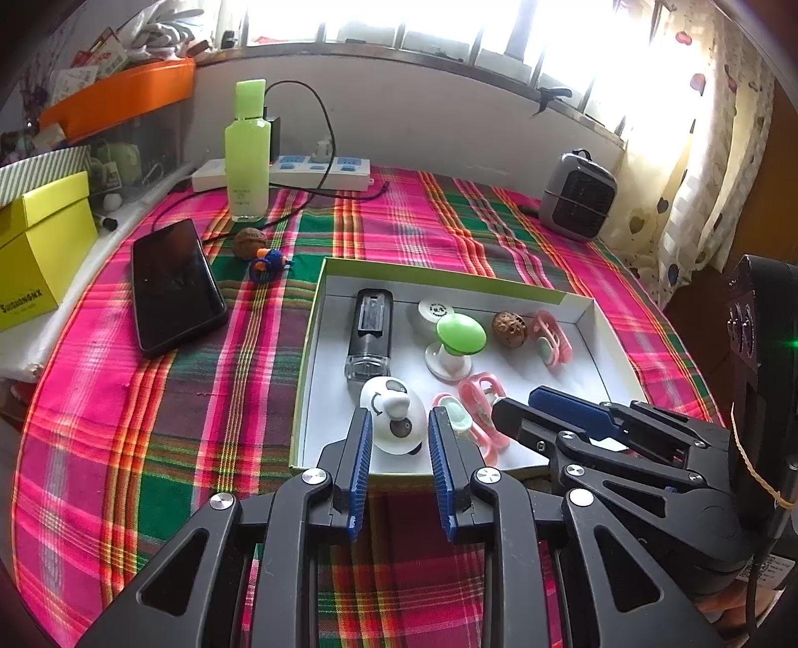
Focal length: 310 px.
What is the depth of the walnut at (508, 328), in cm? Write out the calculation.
Actual size ≈ 2.8 cm
Endpoints: (505, 312), (513, 348)
Apparent size = √((513 − 505)² + (348 − 312)²) = 37 px
Depth = focal length × actual size / apparent size = 310 × 2.8 / 37 = 23.5 cm
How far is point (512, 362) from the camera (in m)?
0.222
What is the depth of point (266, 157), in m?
0.253
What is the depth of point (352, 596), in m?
0.108
